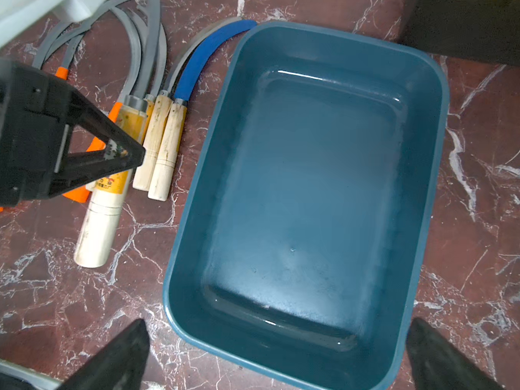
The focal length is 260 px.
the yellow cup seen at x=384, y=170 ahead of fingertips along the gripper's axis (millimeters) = Not in the image.
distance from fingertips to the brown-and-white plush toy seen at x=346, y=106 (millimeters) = No brown-and-white plush toy in view.
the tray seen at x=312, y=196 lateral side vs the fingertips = right
